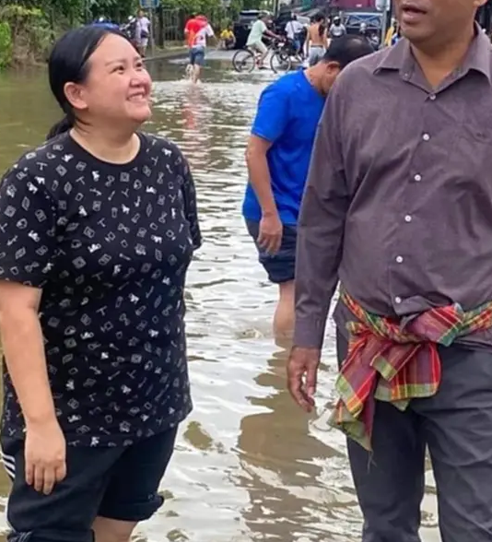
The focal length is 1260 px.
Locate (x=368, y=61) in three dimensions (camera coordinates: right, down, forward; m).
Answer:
(0.32, -0.55, 3.26)

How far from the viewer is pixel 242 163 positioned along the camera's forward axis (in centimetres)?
1409

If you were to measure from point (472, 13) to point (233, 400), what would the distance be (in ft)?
9.77

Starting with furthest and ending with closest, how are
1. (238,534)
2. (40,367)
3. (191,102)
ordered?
(191,102) > (238,534) > (40,367)

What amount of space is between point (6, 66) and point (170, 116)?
1257cm

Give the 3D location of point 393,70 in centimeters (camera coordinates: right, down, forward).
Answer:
(38, -51, 319)

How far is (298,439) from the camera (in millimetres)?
5327

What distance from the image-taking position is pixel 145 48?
38.1 m

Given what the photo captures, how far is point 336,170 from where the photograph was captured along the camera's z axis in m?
3.31

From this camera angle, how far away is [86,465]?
3150mm

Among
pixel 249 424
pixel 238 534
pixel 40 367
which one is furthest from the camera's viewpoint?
pixel 249 424

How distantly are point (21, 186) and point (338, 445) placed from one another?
2.60 m

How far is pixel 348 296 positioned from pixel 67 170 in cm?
81

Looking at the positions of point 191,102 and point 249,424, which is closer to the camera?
point 249,424

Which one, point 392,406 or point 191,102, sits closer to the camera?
point 392,406

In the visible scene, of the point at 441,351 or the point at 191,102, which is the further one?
the point at 191,102

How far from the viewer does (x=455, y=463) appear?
316 centimetres

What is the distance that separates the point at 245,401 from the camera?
19.0 feet

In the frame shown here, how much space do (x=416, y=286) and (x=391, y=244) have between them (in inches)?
4.9

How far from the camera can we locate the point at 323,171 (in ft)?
10.9

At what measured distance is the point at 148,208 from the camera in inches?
125

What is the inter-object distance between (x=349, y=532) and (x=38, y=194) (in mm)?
1951

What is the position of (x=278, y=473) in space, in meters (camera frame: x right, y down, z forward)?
(0.13, 0.79, 4.94)
